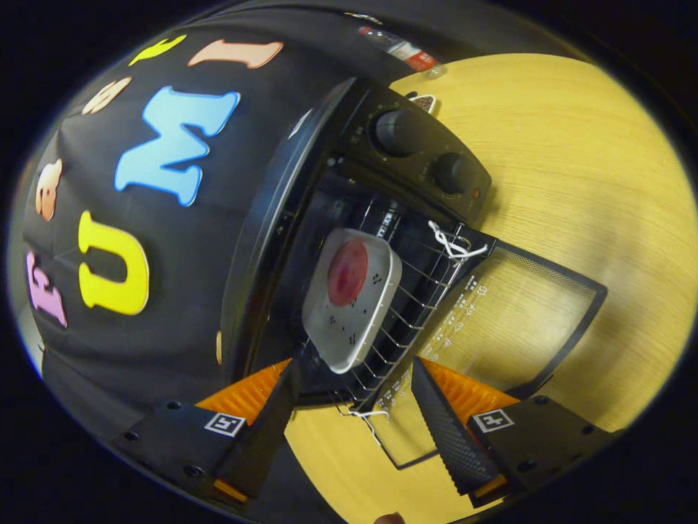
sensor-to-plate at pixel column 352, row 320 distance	224 mm
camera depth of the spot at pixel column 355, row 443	265 mm
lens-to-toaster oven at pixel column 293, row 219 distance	127 mm
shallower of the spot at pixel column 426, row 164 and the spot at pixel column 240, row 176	the spot at pixel column 426, row 164
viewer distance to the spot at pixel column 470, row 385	96 mm
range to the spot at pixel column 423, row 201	169 mm
